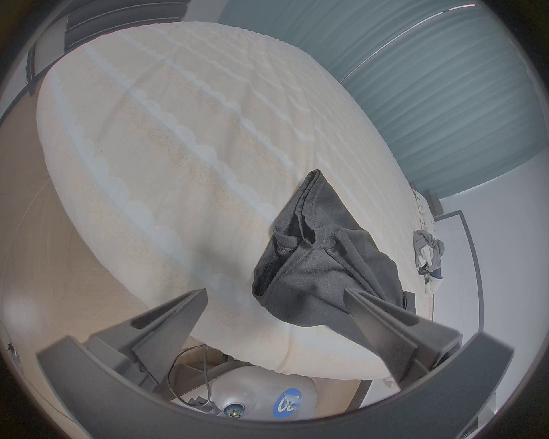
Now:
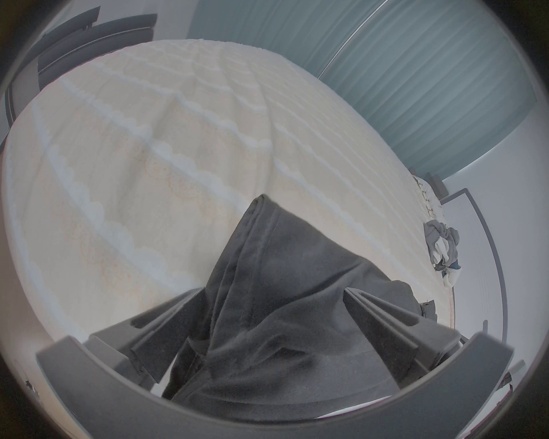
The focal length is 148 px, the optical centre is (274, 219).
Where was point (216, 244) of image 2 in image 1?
[286, 193]
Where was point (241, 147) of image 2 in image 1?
[296, 138]
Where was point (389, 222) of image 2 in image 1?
[384, 217]
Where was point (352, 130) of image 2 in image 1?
[364, 139]
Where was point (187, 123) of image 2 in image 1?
[261, 110]
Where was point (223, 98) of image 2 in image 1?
[279, 95]
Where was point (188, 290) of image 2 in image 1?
[270, 217]
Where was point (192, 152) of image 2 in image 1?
[267, 132]
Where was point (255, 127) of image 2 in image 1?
[302, 125]
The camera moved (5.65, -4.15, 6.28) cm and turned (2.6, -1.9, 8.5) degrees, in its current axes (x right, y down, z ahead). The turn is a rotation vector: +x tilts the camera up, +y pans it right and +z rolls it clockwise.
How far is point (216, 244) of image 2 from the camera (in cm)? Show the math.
In image 1: (286, 193)
Lens distortion: small
With the camera's turn undone = (286, 193) rotated by (-2.6, 1.9, -8.5) degrees = (287, 198)
Parallax in x = 287 - 216 = 71 px
Pixels from centre = 287 - 274 = 13 px
Depth = (focal length * move right - pixels from centre * move ahead) / parallax = (148 * 5.65 - 13 * 6.28) / 71 = (836.2 - 81.64) / 71 = 754.56 / 71 = 10.6 cm
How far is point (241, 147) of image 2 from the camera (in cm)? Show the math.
In image 1: (296, 138)
Lens distortion: too large to triangulate
Depth: about 14.6 cm
